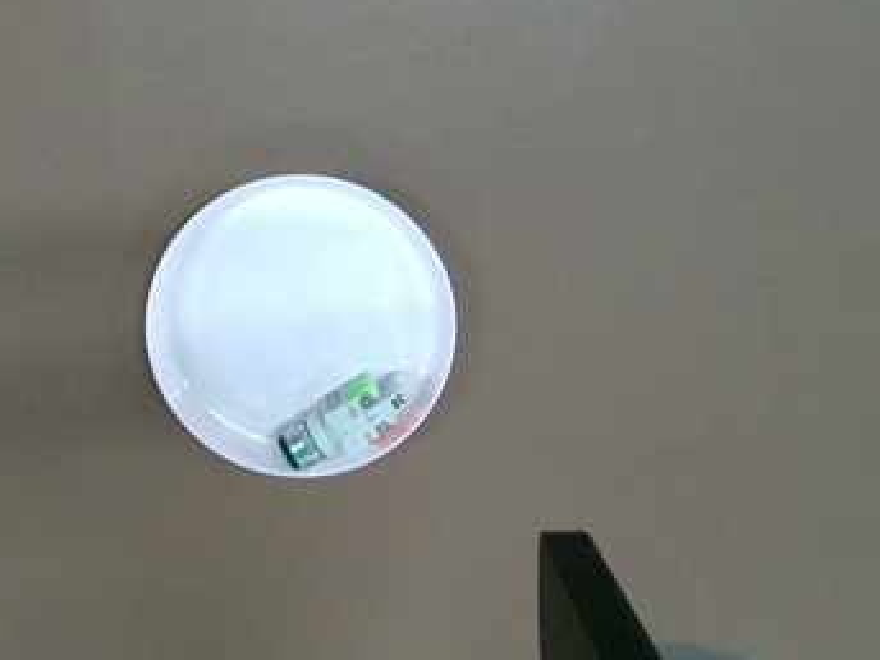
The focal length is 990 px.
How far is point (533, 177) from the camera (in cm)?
59.3
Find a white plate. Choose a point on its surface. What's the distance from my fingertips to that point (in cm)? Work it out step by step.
Where the fingertips would meet: at (247, 553), depth ≈ 16.4 cm
White plate: at (298, 285), depth ≈ 60.0 cm
Ahead = object depth - fingertip depth = 60.0 - 16.4 = 43.6 cm
Right of the fingertips ≈ 0.2 cm
Down from the fingertips ≈ -0.4 cm
Straight-line distance = sqrt(ahead^2 + right^2 + down^2) = sqrt(43.6^2 + 0.2^2 + (-0.4)^2) = 43.6 cm
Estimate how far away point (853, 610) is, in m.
0.624
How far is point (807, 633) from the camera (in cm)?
62.6
